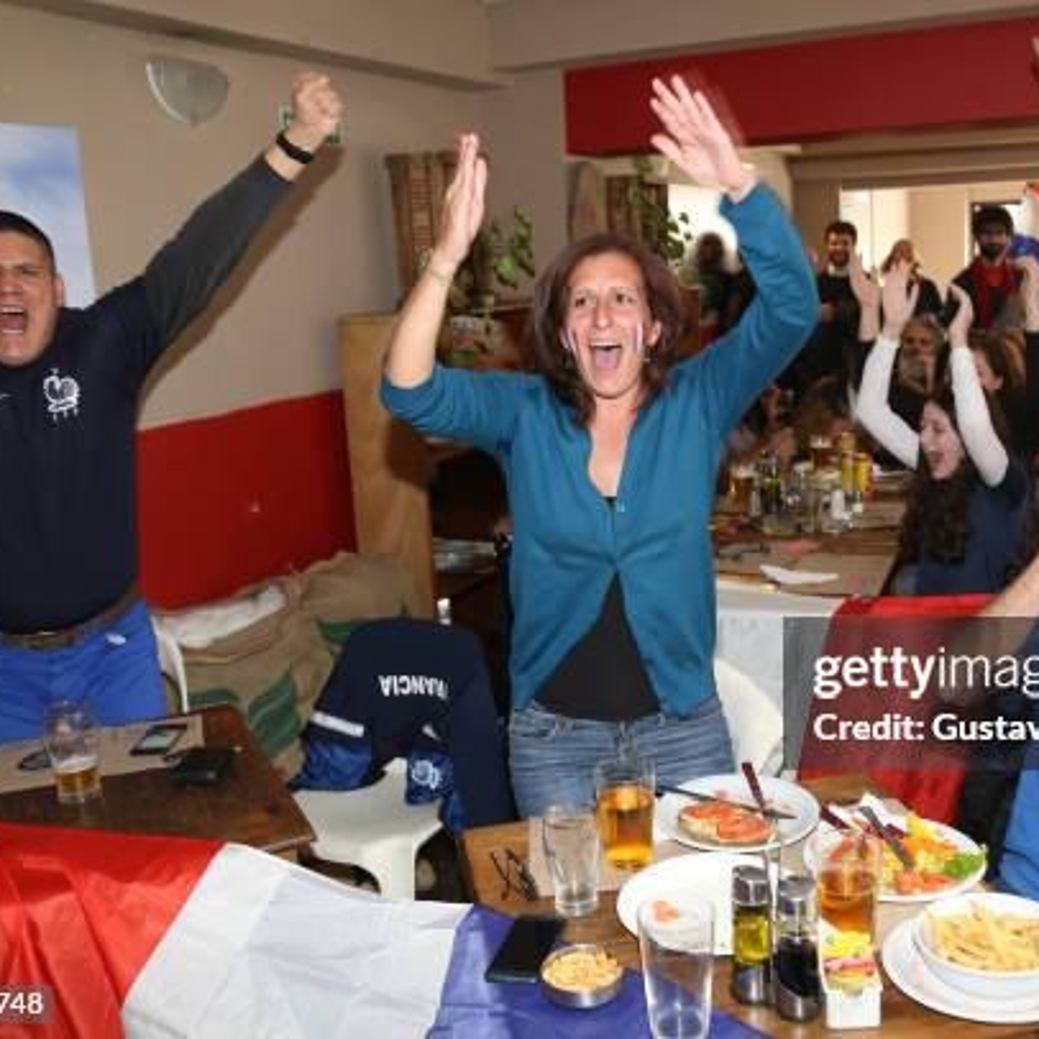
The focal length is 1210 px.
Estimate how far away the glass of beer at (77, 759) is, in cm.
203.7
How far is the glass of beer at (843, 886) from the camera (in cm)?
146.0
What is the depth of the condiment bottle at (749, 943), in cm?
144.2
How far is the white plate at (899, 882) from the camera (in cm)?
173.5
